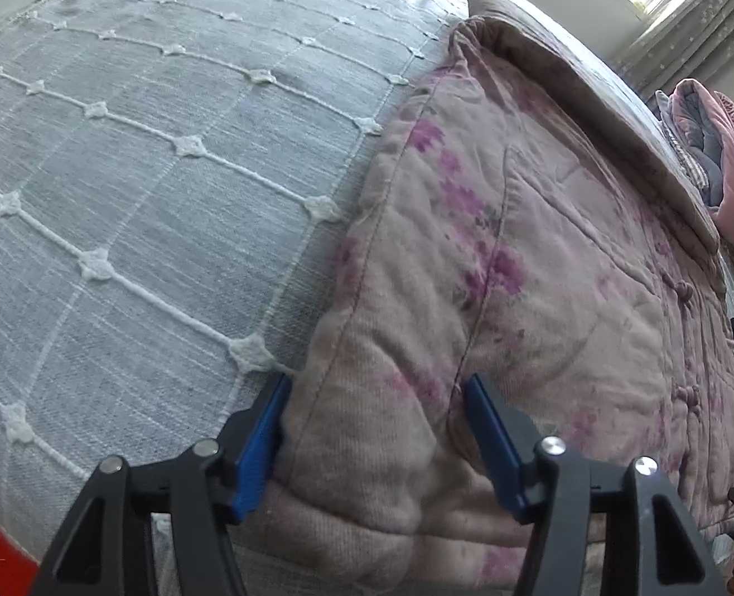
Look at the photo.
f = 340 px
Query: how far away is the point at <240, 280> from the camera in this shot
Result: around 12.4 centimetres
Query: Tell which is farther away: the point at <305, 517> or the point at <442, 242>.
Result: the point at <442, 242>
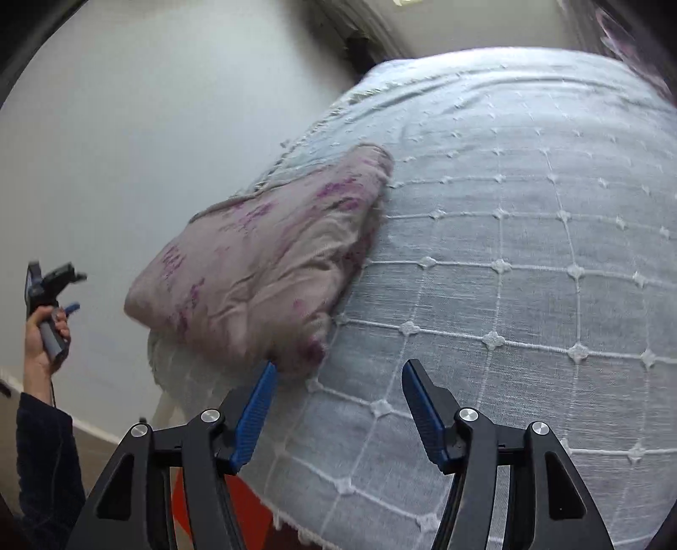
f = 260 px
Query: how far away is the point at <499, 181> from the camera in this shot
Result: around 26.4 centimetres
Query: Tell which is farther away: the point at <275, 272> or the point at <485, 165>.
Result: the point at <485, 165>
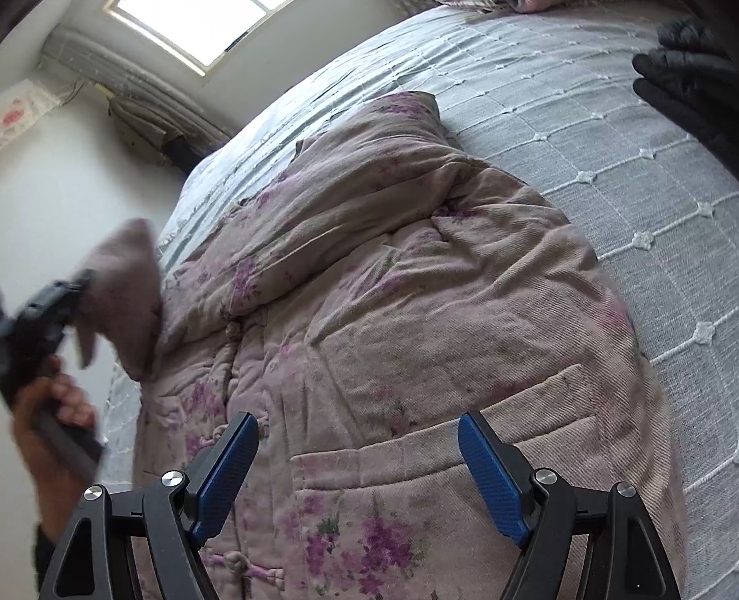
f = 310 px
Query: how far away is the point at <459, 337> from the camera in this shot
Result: around 16.1 centimetres
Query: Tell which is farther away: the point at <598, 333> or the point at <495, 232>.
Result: the point at <495, 232>
